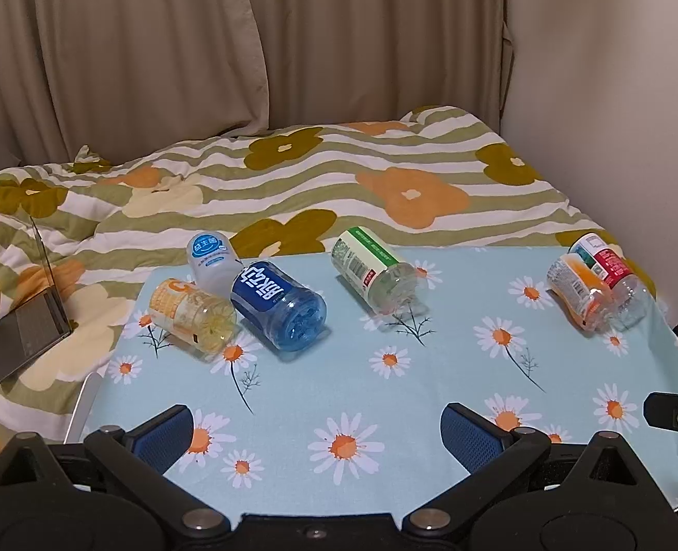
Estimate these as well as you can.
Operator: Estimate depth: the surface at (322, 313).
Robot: 0.383 m
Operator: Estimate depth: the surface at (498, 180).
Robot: 1.012 m
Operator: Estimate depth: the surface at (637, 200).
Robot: 0.799 m
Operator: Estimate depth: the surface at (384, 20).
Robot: 1.246 m
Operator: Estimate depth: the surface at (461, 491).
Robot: 0.066 m
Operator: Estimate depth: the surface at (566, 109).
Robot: 1.012 m
